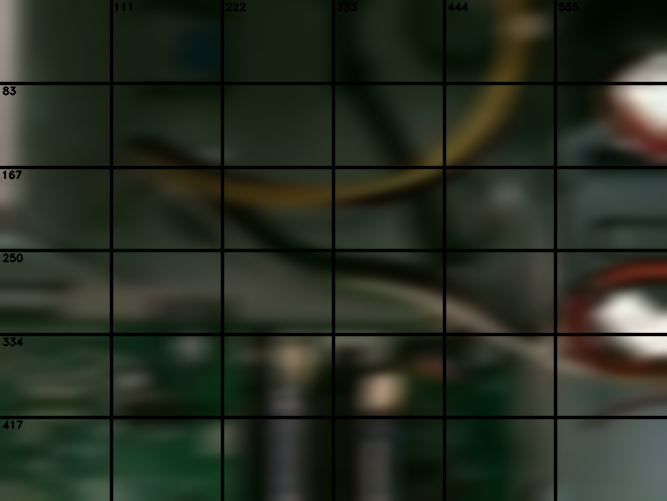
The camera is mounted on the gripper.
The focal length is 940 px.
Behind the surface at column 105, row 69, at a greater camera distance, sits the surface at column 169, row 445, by 64 mm.
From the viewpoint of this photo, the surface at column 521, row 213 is 251 mm away.
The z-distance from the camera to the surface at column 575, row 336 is 217 mm.
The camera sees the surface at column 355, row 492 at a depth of 217 mm.
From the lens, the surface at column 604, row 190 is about 249 mm away.
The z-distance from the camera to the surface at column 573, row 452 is 243 mm.
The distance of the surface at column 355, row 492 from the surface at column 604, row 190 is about 101 mm.
